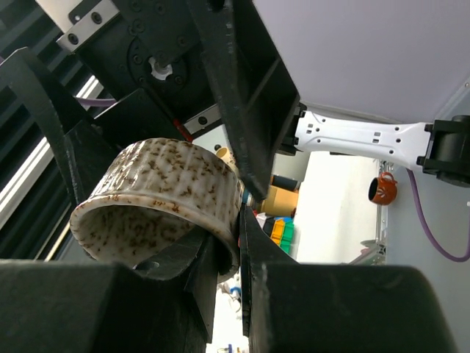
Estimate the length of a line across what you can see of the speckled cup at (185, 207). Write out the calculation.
Physical size ≈ 5.8 cm
Opposite edges: (92, 193), (236, 216)
Size in pixels = √((236 − 92)² + (216 − 193)²) = 146 px
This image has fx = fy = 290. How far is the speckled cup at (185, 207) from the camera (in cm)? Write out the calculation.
Depth = focal length × physical size / size in pixels = 290 × 5.8 / 146 = 11.5 cm
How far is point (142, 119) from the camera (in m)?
0.181
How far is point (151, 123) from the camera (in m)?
0.182
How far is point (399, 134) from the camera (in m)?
0.420
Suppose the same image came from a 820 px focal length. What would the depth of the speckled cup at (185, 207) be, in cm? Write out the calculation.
Depth = focal length × physical size / size in pixels = 820 × 5.8 / 146 = 32.6 cm
